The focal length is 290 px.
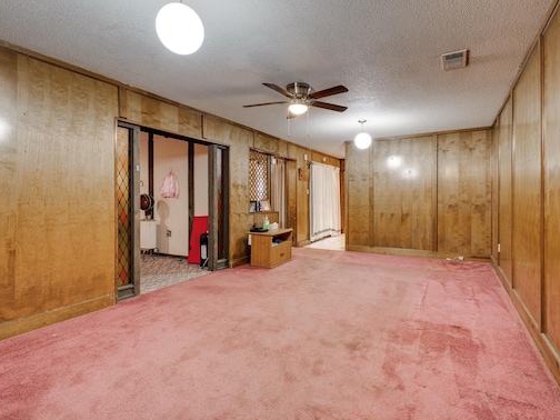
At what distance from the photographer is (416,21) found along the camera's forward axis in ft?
6.91

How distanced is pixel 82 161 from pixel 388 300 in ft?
11.9

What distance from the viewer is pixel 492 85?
10.6 feet

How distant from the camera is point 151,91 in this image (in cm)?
369

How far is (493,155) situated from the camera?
4.91 meters

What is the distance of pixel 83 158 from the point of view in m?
3.13

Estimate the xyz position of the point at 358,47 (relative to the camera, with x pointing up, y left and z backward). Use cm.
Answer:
(142, -69, -248)

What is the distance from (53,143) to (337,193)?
7481 millimetres

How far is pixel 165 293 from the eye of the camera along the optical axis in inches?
147

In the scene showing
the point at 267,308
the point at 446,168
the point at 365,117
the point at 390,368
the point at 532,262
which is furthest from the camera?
the point at 446,168

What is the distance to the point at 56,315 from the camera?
2942mm

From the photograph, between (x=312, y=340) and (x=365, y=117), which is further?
(x=365, y=117)

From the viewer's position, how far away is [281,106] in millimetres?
4097

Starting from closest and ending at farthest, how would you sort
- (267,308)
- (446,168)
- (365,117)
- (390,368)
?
1. (390,368)
2. (267,308)
3. (365,117)
4. (446,168)

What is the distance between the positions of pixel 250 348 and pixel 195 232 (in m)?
3.45

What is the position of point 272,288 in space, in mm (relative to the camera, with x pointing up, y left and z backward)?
(-1025, 82, -3876)

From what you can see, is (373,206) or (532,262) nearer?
(532,262)

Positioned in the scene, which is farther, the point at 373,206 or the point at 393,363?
the point at 373,206

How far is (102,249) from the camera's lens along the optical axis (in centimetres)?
332

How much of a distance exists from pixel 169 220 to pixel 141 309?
3.03 m

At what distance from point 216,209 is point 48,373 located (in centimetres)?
304

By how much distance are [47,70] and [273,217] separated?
4180 mm

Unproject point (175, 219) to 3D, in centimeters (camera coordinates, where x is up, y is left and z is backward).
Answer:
(-18, 208, -599)
